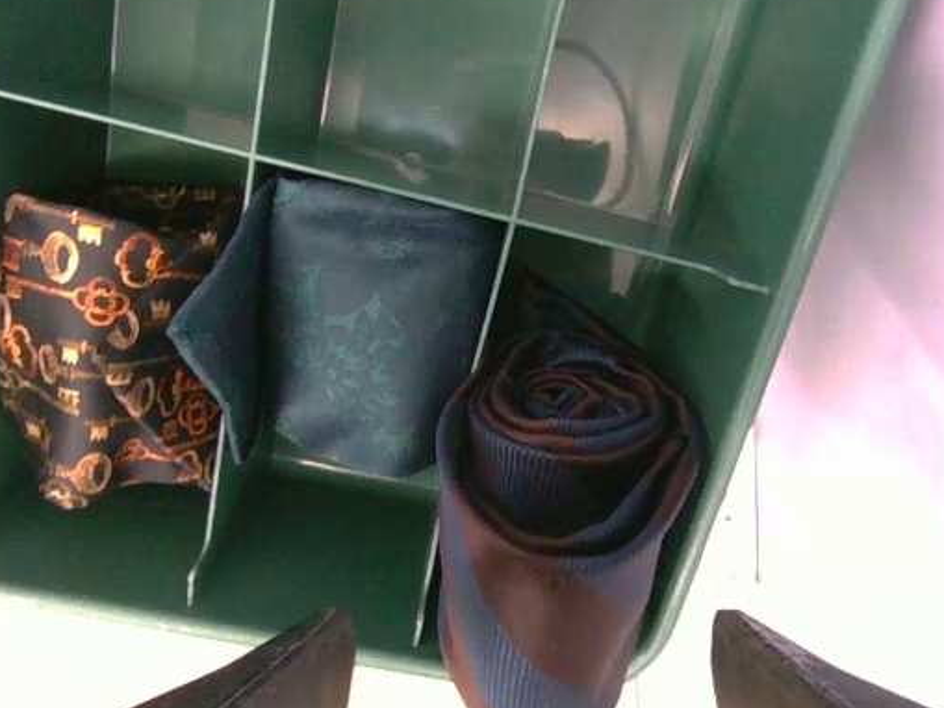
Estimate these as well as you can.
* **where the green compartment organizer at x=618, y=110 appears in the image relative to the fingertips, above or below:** Above
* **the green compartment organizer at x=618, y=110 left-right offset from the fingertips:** Right 2.7 cm
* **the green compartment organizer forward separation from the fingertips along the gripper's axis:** 15.7 cm
